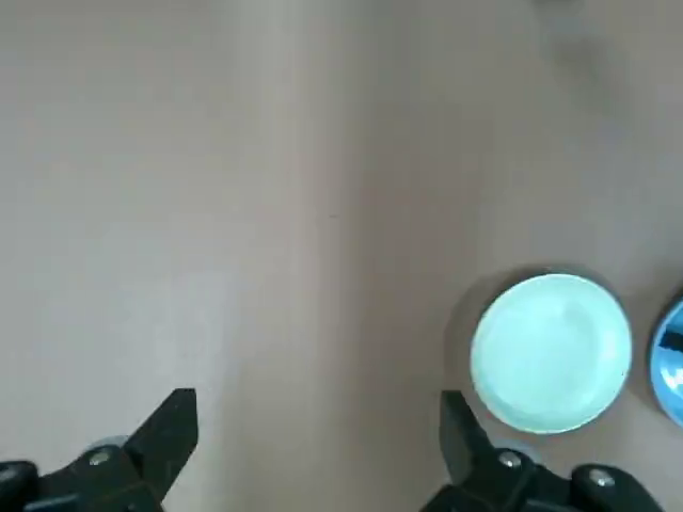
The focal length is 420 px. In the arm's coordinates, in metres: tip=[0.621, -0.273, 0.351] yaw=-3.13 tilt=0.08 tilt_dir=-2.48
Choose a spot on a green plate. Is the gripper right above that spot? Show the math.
Green plate: at (549, 352)
Spot straight below the gripper: (322, 283)
Offset right in the picture ≈ 0.279 m
Offset up in the picture ≈ -0.091 m
Picture right, in the arm's axes = (cos(yaw), sin(yaw)) = (cos(-3.13), sin(-3.13)) = (-1.000, -0.012)
Picture up, in the arm's axes = (-sin(yaw), cos(yaw)) = (0.012, -1.000)
Move = offset right × picture right + offset up × picture up = 0.279 × (-1.000, -0.012) + (-0.091) × (0.012, -1.000) = (-0.280, 0.088) m
Goal = tip + move = (0.621, -0.273) + (-0.280, 0.088) = (0.341, -0.185) m
Length of the move = √((-0.280)² + 0.088²) = 0.294 m
Lined up (within 0.02 m)? 0.294 ≥ 0.02, so no
